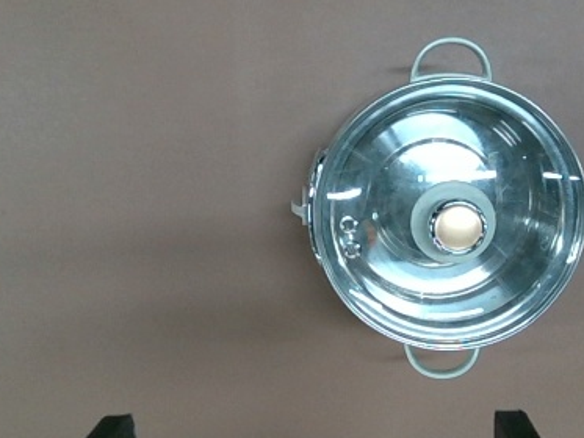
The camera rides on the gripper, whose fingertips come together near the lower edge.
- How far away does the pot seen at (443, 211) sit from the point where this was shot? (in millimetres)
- 492 mm.
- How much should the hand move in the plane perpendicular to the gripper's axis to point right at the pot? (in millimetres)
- 85 mm to the right and 14 mm up to line up with the pot.
